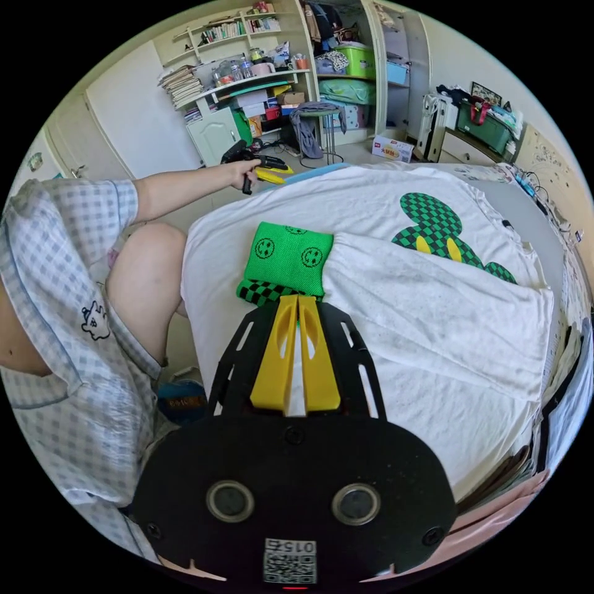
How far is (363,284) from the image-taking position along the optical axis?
0.260m

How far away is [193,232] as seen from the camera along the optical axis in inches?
15.17

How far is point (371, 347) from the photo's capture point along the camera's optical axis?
0.222 meters

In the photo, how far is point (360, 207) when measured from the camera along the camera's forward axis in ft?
1.168

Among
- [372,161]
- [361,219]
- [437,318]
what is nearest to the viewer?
[437,318]

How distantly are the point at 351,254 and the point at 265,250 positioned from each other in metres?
0.144

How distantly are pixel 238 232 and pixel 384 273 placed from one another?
0.305 m

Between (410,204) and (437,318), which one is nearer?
(437,318)

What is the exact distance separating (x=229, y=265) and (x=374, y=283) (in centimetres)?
26.2

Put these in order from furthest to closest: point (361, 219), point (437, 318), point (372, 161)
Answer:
point (372, 161)
point (361, 219)
point (437, 318)

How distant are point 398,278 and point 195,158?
3120 millimetres

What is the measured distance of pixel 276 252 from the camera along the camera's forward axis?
26.6cm

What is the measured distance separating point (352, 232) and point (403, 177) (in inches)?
14.01

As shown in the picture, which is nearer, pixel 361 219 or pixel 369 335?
pixel 369 335

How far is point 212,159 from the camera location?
64.28 inches

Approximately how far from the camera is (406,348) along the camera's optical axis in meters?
0.215

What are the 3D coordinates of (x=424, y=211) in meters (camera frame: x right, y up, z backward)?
(0.311, 0.219, -0.332)

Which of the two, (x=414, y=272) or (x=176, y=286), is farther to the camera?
(x=176, y=286)

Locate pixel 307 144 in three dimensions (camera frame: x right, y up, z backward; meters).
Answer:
(0.110, 1.909, -1.623)

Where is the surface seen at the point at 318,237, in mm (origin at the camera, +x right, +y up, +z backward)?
(33, 104, -274)

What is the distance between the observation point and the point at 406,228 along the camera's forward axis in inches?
12.36

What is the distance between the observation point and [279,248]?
0.266 m

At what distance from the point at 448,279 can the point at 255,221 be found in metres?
0.407
